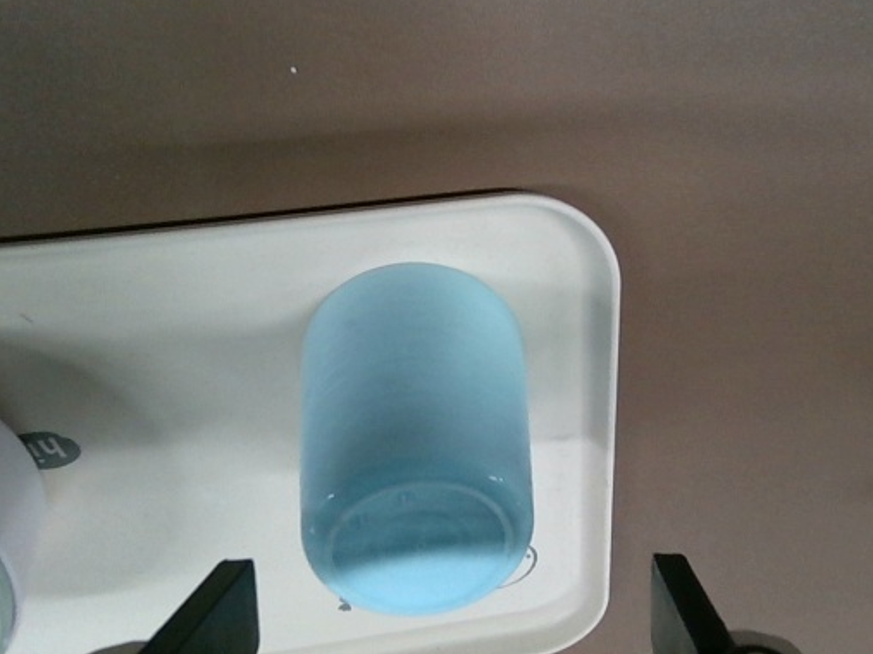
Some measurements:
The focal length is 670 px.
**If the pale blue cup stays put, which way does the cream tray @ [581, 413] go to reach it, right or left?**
left

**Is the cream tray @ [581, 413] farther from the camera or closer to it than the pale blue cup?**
farther

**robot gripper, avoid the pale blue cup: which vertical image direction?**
down

